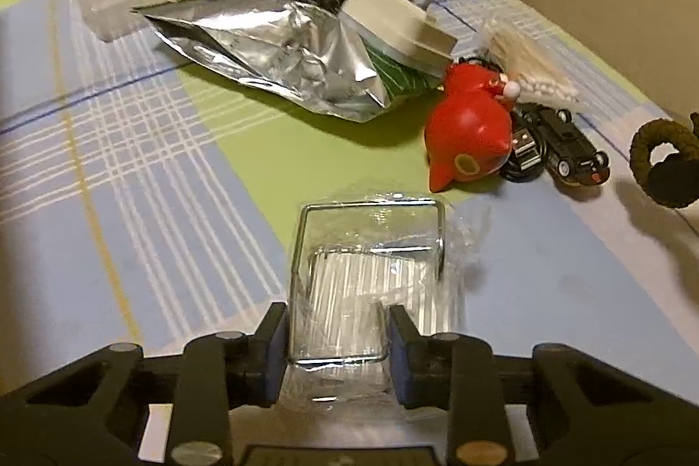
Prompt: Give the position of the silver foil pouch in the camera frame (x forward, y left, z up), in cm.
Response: (26.8, 2.9, 8.3)

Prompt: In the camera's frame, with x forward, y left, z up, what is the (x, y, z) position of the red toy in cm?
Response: (22.4, -6.2, 3.3)

